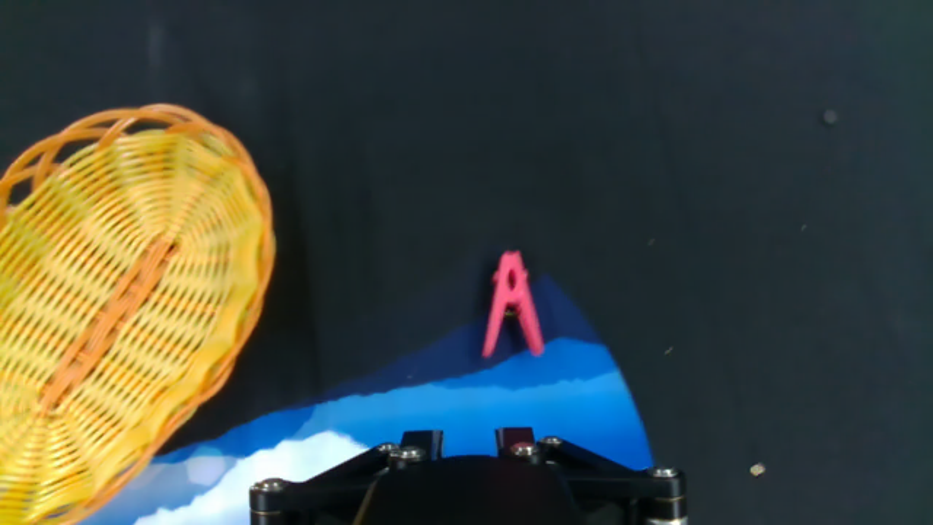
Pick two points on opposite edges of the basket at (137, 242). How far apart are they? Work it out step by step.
Actual span ≈ 17.2 cm
Opposite edges: (137, 110), (137, 473)
Span in the image = 473 - 110 = 363 px
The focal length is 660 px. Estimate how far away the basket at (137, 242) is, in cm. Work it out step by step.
Distance = focal length × actual span / span in the image = 660 × 17.2 / 363 = 31.3 cm
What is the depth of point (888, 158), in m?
0.398
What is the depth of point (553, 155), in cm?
38.4
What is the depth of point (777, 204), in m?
0.385
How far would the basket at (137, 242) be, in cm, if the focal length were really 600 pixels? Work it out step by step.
Distance = focal length × actual span / span in the image = 600 × 17.2 / 363 = 28.4 cm
